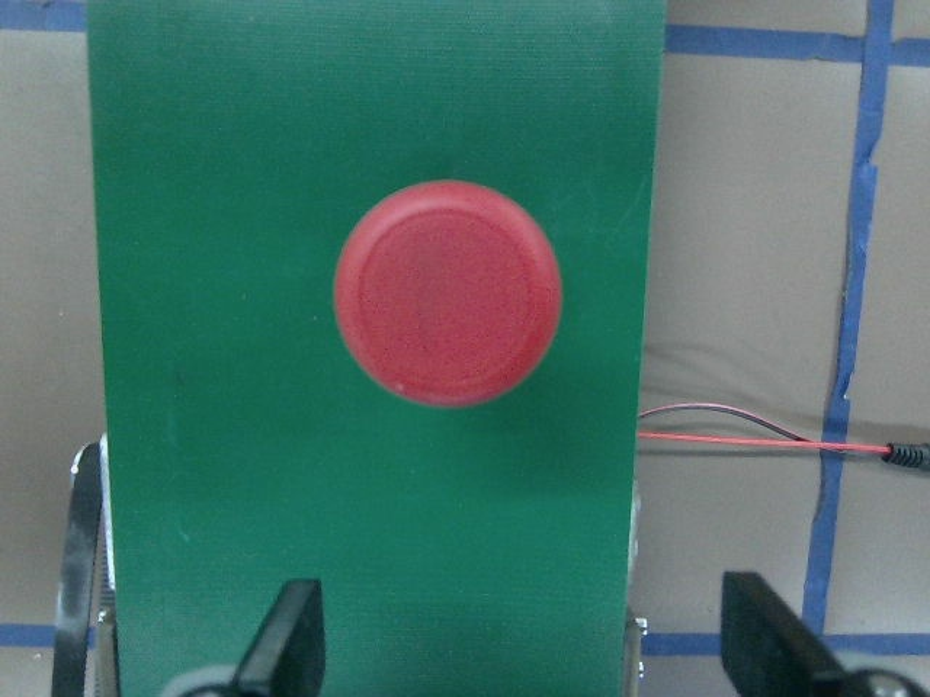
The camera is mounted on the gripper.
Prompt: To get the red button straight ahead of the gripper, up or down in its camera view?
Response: up

